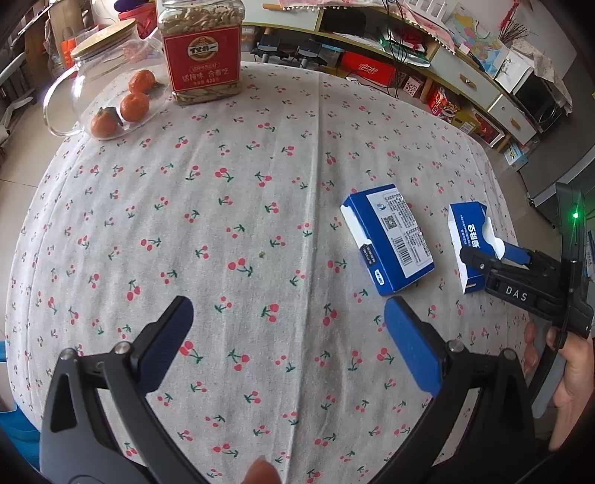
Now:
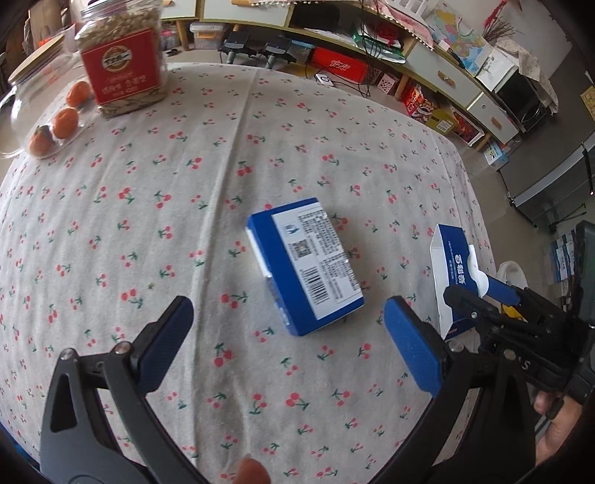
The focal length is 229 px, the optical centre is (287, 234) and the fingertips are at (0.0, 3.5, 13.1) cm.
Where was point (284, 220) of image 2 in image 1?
[375, 199]
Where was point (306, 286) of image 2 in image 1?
[396, 251]
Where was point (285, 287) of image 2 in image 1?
[381, 252]
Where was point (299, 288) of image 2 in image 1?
[392, 252]
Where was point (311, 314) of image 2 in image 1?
[401, 273]
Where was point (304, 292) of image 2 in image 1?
[395, 256]
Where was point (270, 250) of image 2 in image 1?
[368, 222]
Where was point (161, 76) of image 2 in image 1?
[239, 71]
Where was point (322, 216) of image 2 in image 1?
[400, 198]
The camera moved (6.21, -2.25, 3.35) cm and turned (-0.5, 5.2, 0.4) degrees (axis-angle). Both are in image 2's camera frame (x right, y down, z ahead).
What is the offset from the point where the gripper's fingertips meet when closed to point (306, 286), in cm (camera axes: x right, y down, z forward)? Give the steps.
Match in image 1: (396, 251)
Lens distortion: too large to triangulate
Depth ~ 14.9 cm
Right of the camera = (x - centre x) * depth / focal length = (306 - 287) * 14.9 / 229 = 1.2 cm
Down from the camera = (y - centre y) * depth / focal length = (286 - 234) * 14.9 / 229 = 3.4 cm
From the fingertips = (right, down, depth) - fingertips = (1.2, 3.4, 14.9) - (0.0, 3.5, 13.1) = (1.2, -0.1, 1.8) cm
Is that point where the fingertips would close? no
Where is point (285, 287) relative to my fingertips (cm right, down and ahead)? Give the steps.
Match in image 1: (381, 252)
Lens distortion: too large to triangulate
Depth ~ 14.6 cm
Right of the camera = (x - centre x) * depth / focal length = (285 - 287) * 14.6 / 229 = -0.1 cm
Down from the camera = (y - centre y) * depth / focal length = (287 - 234) * 14.6 / 229 = 3.4 cm
From the fingertips = (right, down, depth) - fingertips = (-0.1, 3.4, 14.6) - (0.0, 3.5, 13.1) = (-0.1, -0.1, 1.5) cm
Is that point where the fingertips would close? maybe
